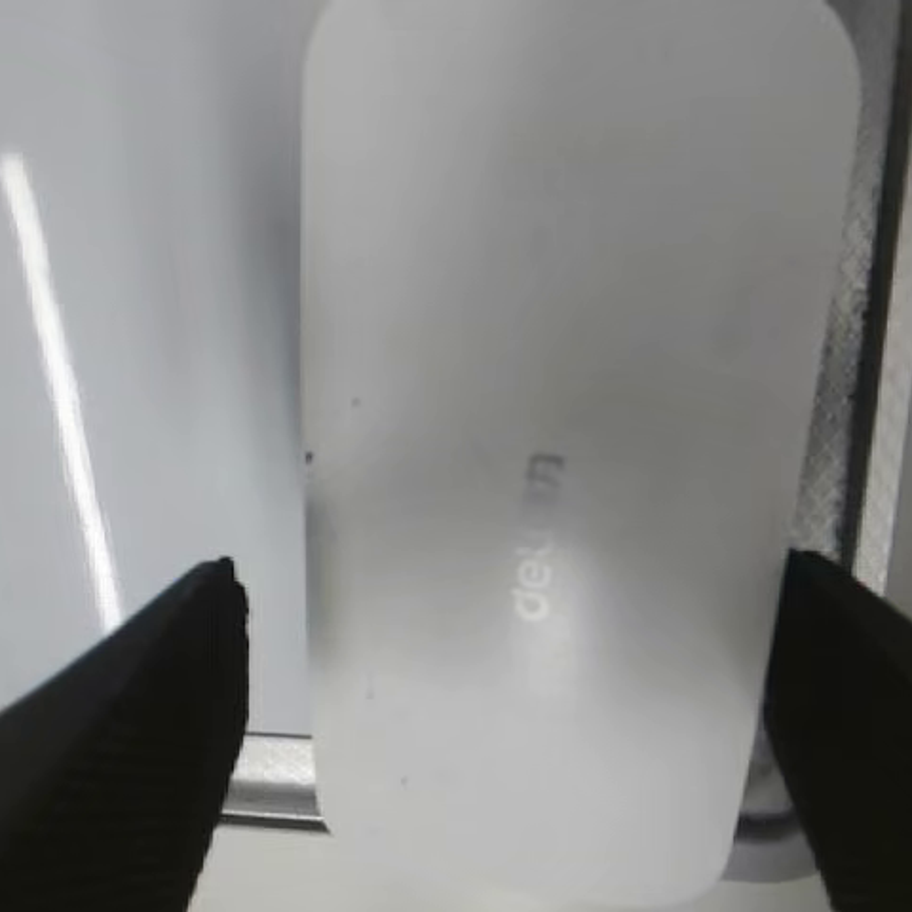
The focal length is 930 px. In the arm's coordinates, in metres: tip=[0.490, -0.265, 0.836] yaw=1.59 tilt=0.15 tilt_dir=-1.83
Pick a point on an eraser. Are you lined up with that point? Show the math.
Eraser: at (563, 437)
Spot straight below the gripper: (502, 617)
Error right in the picture ≈ 0.007 m
Error up in the picture ≈ 0.027 m
Picture right, in the arm's axes = (cos(yaw), sin(yaw)) = (cos(1.59), sin(1.59)) = (-0.019, 1.000)
Picture up, in the arm's axes = (-sin(yaw), cos(yaw)) = (-1.000, -0.019)
Move = error right · picture right + error up · picture up = 0.007 · (-0.019, 1.000) + 0.027 · (-1.000, -0.019) = (-0.027, 0.006) m
New position = tip + move = (0.490, -0.265) + (-0.027, 0.006) = (0.463, -0.259) m
Distance to move = √((-0.027)² + 0.006²) = 0.028 m
Lined up (within 0.02 m)? 0.028 ≥ 0.02, so no
